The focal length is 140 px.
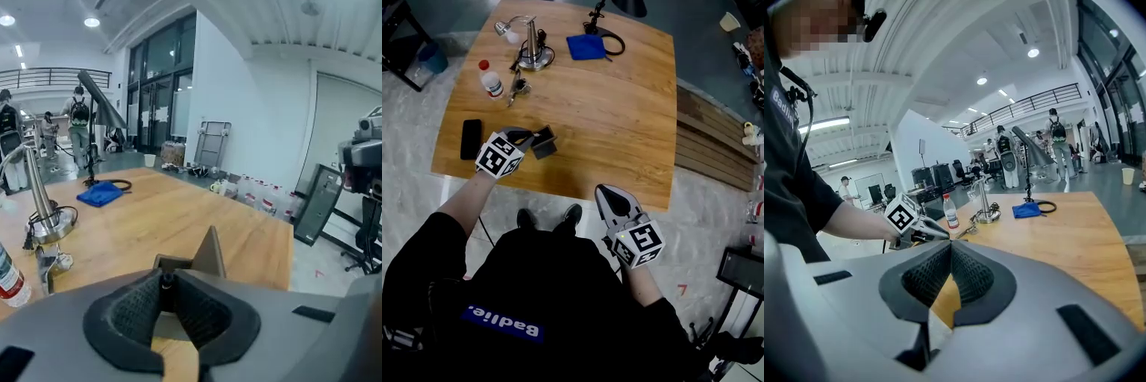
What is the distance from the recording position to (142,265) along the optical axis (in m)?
0.25

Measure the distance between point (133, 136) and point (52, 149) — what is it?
294.6cm

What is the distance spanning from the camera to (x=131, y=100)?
4.61m

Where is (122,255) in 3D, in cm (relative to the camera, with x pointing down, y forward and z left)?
(14.2, 25.6, 14.6)

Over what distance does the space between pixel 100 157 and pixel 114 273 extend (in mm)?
4173

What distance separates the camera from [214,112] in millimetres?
2632

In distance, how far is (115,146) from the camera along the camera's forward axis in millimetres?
4729

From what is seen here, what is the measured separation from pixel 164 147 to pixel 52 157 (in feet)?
11.75

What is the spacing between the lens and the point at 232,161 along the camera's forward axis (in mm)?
2631

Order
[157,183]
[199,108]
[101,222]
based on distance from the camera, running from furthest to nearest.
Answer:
[199,108], [157,183], [101,222]

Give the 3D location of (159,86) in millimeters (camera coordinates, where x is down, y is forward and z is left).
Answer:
(-3330, 3740, 842)

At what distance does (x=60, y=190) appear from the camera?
471 mm

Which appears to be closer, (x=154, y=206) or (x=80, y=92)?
(x=154, y=206)

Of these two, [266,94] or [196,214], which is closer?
[196,214]

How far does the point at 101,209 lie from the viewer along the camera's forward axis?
0.41 m

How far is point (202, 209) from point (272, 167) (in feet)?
7.30

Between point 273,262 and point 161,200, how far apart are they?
431 mm

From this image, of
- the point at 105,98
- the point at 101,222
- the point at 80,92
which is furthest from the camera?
the point at 80,92

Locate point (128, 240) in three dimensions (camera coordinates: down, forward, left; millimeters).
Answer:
(123, 304, 155)

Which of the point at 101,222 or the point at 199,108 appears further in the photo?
the point at 199,108

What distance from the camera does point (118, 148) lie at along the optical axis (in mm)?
4728

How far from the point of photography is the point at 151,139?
14.324ft

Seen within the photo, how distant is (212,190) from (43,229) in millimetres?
2217
